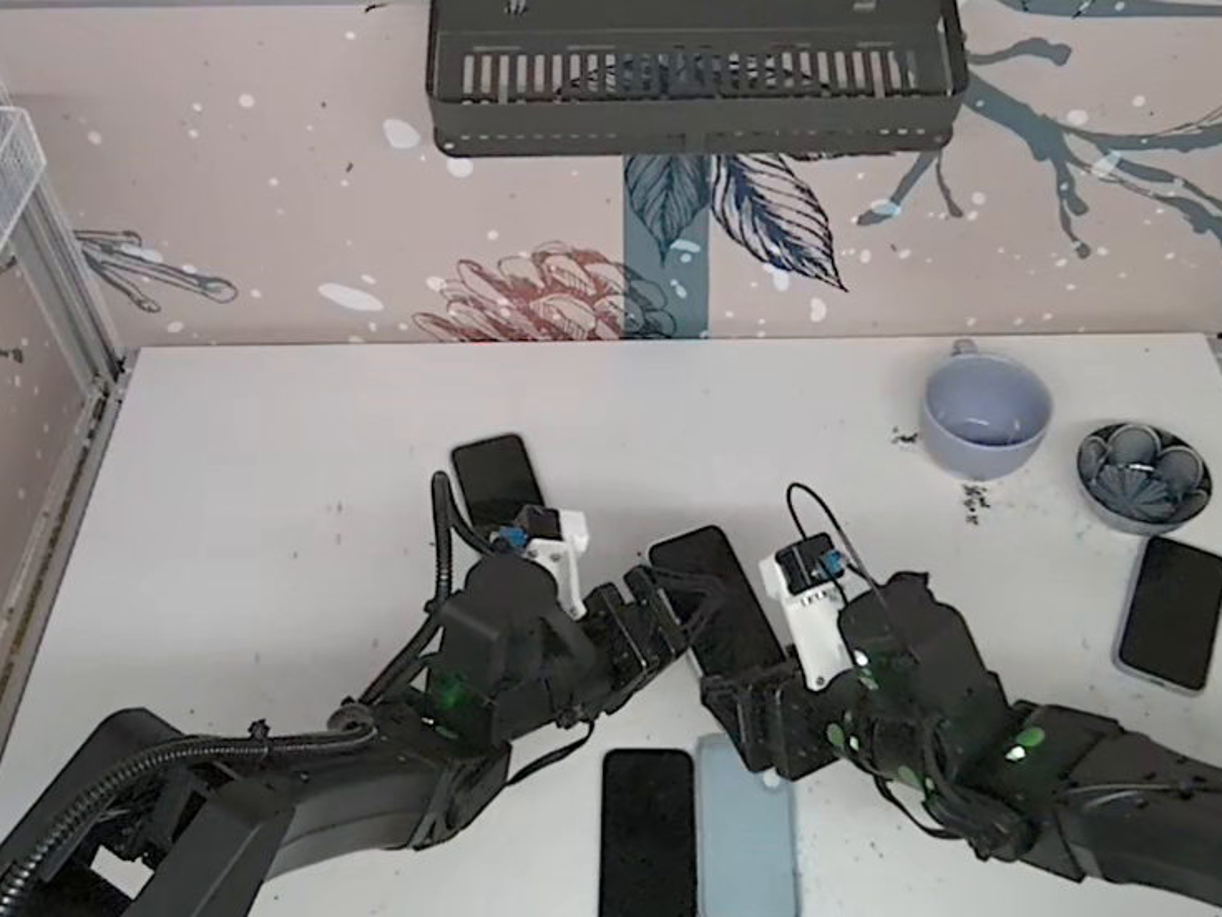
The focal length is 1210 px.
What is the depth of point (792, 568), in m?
0.77
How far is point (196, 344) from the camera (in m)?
1.28
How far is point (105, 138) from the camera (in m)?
1.10
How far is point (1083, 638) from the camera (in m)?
1.02
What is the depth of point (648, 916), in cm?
86.6
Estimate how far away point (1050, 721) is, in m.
0.65
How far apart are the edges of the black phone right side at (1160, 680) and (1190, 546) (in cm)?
14.1
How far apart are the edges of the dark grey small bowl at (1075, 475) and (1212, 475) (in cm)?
11.6
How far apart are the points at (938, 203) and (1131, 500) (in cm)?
33.5
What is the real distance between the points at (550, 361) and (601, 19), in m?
0.39
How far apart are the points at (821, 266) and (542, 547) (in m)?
0.53
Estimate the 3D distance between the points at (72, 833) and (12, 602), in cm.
71.2
